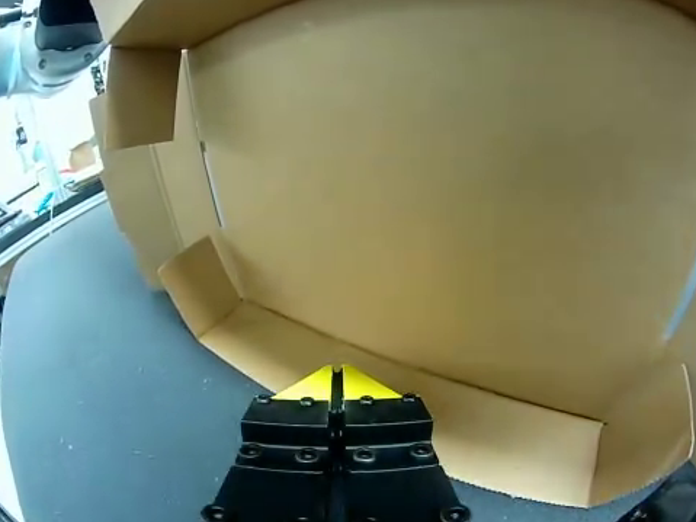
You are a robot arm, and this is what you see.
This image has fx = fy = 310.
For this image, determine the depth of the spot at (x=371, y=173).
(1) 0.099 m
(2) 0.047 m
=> 1
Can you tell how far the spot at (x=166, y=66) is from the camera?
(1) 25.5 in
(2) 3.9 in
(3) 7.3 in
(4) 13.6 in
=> 2
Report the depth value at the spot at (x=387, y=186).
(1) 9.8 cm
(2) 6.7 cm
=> 1
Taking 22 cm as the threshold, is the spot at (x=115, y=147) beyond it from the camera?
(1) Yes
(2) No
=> 2
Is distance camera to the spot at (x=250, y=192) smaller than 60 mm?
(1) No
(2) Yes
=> 1
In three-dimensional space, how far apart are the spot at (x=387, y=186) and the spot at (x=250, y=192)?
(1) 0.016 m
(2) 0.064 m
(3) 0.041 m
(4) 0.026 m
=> 2
